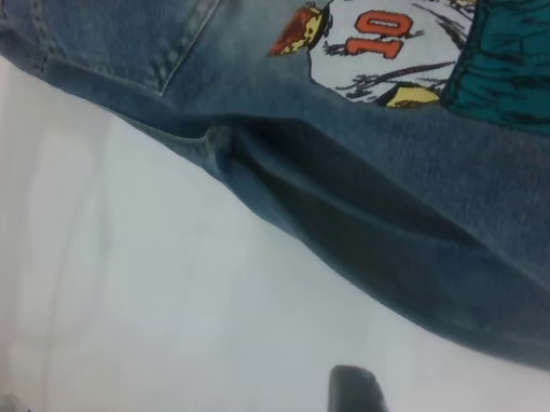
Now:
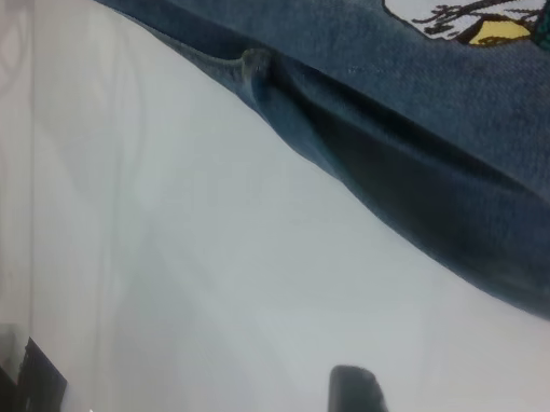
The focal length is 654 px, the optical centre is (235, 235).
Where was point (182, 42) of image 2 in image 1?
[153, 123]
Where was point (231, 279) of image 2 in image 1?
[212, 337]
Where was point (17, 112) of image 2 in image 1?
[6, 191]
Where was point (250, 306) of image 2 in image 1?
[232, 362]
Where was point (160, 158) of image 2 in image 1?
[140, 227]
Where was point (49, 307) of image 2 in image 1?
[44, 376]
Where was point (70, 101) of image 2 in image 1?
[55, 179]
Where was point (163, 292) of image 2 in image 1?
[151, 354]
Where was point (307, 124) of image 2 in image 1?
[267, 192]
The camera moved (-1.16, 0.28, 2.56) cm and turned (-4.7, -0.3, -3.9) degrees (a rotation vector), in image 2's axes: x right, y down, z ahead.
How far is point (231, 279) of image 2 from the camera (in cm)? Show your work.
Match in image 1: (212, 337)
Lens distortion: small
With the camera's turn undone = (212, 337) rotated by (4.7, 0.3, 3.9) degrees = (211, 281)
Disparity in x = 211 − 231 = -20 px
Pixels from centre = 211 − 235 = -24 px
Depth = (focal length × move right − pixels from centre × move ahead) ÷ disparity = (654 × (-1.16) − (-24) × 2.56) ÷ (-20) = (-758.64 − (-61.44)) ÷ (-20) = -697.2 ÷ (-20) = 34.9 cm
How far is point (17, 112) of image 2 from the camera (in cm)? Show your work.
Match in image 1: (6, 191)
Lens distortion: small
With the camera's turn undone = (6, 191) rotated by (4.7, 0.3, 3.9) degrees = (13, 121)
Disparity in y = 121 − 112 = 9 px, too small to triangulate
Depth ≈ 50.4 cm
